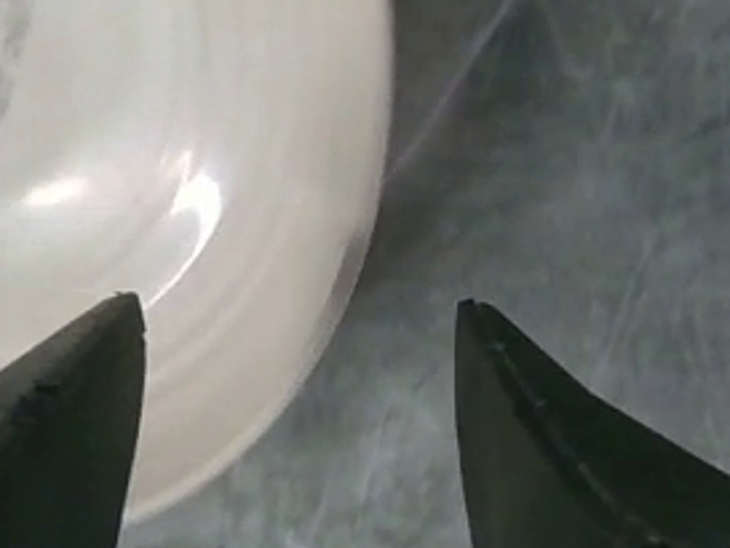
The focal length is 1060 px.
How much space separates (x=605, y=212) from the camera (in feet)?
0.636

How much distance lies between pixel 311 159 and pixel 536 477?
116 mm

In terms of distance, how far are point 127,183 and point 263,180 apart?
0.094 ft

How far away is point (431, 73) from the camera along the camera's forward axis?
19.1 cm

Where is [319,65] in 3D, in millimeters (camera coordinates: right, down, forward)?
(-8, -38, 188)

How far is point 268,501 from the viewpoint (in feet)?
0.765

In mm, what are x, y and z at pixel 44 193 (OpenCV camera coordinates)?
(-66, -17, 212)

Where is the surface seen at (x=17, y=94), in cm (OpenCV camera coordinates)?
(-6.9, -3.6, 20.5)

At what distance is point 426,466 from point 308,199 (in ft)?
0.206

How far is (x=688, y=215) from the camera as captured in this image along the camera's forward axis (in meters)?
0.191

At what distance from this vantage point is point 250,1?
189 millimetres

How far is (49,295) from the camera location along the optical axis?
0.221 meters

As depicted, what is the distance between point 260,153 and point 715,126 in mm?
82

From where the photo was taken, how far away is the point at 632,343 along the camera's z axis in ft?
0.662

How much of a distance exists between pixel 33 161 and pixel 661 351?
5.07 inches

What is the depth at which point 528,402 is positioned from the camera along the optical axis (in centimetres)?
10.4

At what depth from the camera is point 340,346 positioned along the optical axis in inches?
8.50

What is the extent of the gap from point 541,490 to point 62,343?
0.061 meters
